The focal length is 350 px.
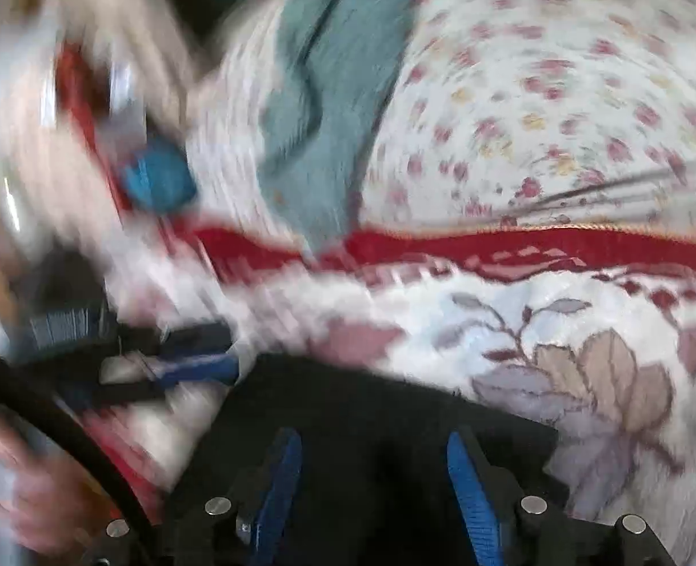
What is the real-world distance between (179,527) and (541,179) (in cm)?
41.2

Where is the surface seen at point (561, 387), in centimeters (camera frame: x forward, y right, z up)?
(16.1, 11.7, -5.3)

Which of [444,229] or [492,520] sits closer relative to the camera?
[492,520]

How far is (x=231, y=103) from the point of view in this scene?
71.7 cm

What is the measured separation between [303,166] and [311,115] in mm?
88

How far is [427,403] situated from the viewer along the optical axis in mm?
191

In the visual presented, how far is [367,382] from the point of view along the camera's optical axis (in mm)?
224

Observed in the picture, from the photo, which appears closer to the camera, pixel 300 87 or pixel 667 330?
pixel 667 330

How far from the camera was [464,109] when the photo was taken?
0.39 metres

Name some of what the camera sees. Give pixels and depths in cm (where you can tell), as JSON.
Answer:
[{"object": "red band", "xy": [566, 247]}, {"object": "small-flowered sheet", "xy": [566, 85], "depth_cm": 29.8}, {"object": "plush floral blanket", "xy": [595, 354], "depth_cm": 16.7}, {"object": "teal towel", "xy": [326, 102], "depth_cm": 51.9}]

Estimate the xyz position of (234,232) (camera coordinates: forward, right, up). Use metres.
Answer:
(0.710, -0.237, 0.110)

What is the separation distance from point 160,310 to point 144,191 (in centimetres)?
61.4

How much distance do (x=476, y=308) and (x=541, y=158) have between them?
207mm

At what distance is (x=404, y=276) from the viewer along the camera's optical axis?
0.36m

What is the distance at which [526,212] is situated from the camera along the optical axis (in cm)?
36.0

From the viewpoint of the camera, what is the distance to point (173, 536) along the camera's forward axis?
0.06 meters

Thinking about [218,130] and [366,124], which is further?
[218,130]

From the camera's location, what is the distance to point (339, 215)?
1.727ft
